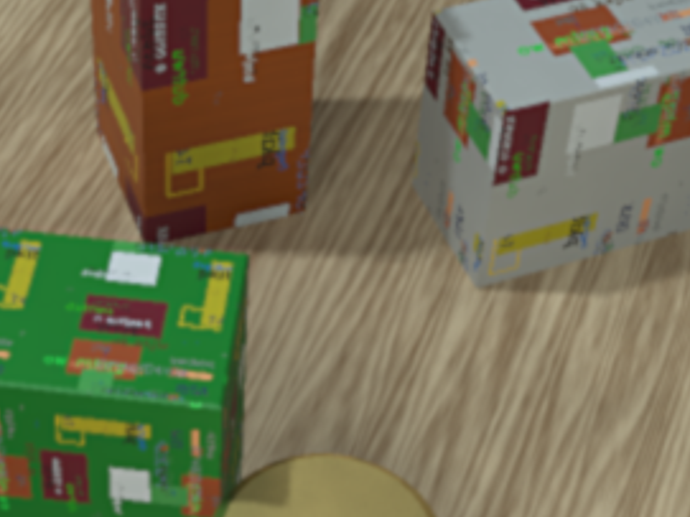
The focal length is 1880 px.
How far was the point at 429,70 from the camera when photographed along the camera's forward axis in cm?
73.5

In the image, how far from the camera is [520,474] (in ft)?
2.244

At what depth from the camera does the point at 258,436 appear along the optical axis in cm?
68.9

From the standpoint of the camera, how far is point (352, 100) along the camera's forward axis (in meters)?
0.820

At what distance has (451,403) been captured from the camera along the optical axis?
70.5cm

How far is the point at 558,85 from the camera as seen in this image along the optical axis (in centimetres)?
69.1

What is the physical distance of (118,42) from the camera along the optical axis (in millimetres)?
711

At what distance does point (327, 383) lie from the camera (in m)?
0.708
